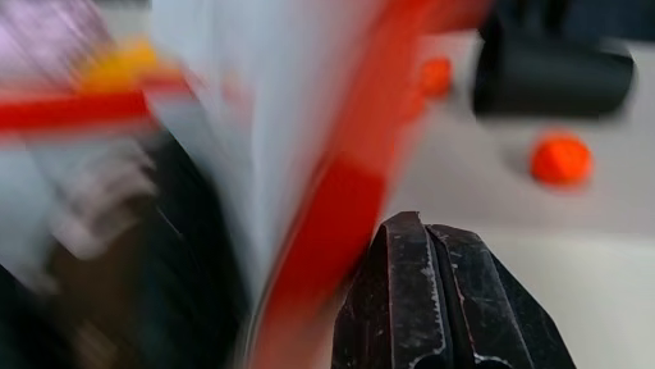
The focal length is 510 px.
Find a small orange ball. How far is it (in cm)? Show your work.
Pixel: (560, 155)
Edge pixels: (530, 160), (591, 160)
Span in pixels = 591 - 530 = 61 px
Actual span: about 4.3 cm
Distance = focal length * actual span / span in pixels = 510 * 4.3 / 61 = 36.0 cm
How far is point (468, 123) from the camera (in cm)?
43.1
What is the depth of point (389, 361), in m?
0.060
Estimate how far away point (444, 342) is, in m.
0.062
